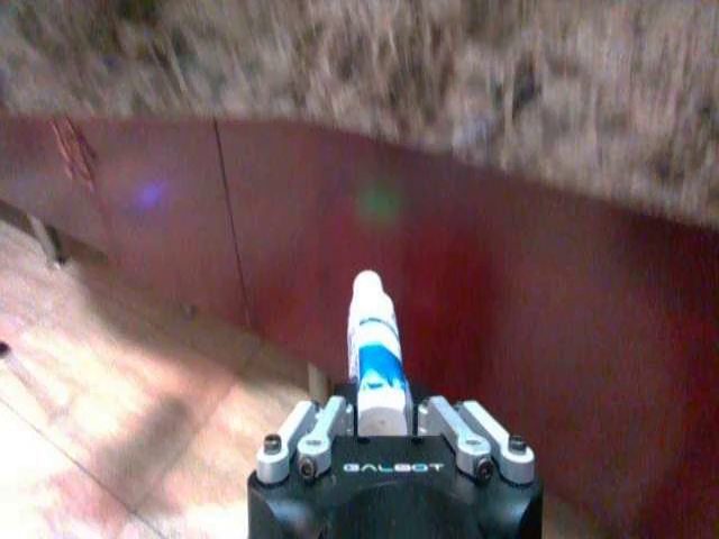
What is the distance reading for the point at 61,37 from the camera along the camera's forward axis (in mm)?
378

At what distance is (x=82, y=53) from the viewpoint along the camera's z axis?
0.388 meters

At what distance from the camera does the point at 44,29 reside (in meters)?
0.374
